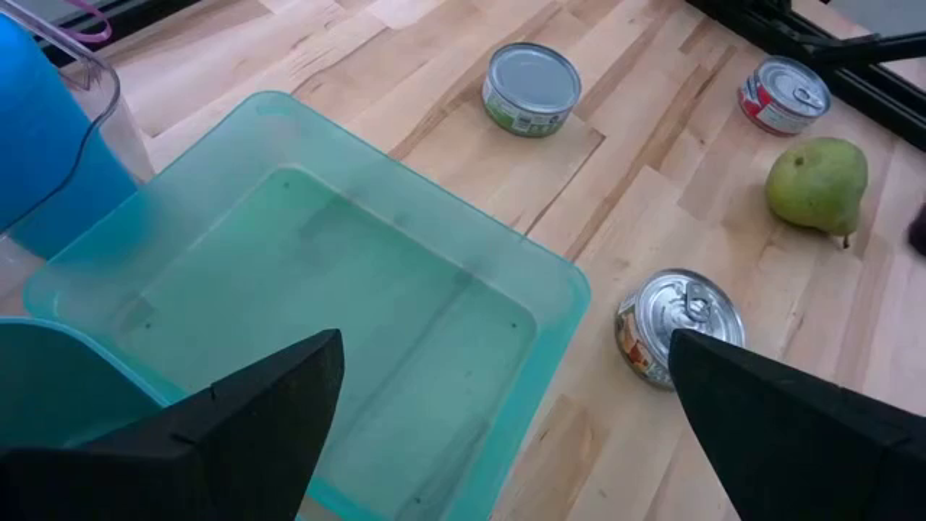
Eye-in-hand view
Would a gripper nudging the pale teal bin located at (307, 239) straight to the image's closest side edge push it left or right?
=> left
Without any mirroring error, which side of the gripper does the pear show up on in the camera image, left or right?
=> right
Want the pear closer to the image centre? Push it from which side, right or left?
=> right
